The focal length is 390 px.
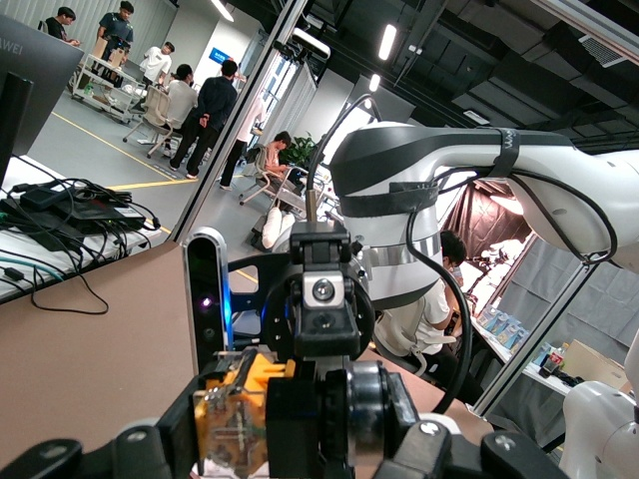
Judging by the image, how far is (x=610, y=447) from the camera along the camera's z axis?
617 millimetres

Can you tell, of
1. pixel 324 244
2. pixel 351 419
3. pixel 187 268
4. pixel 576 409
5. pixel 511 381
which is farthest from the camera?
pixel 511 381

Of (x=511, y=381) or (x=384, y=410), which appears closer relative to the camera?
(x=384, y=410)

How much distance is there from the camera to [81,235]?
3.220ft

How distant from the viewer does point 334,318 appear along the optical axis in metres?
0.137

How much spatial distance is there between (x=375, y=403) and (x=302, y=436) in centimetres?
2.6

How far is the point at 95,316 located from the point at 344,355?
2.582ft

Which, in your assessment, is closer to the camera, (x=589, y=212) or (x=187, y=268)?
(x=187, y=268)

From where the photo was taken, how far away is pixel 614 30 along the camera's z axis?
1108 millimetres

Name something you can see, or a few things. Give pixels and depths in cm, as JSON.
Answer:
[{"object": "switch", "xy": [234, 419], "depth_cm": 12.7}]

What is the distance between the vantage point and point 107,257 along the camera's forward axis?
1.010 meters

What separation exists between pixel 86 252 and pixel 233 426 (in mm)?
1000

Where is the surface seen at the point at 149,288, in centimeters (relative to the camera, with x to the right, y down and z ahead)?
(-43.5, 11.3, 96.8)

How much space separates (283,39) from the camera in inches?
44.94

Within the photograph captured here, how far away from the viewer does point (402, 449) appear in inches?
4.02

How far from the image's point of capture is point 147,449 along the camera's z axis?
0.104m

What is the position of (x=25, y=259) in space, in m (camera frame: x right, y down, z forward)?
(-0.614, 0.033, 0.792)

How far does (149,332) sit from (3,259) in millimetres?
308
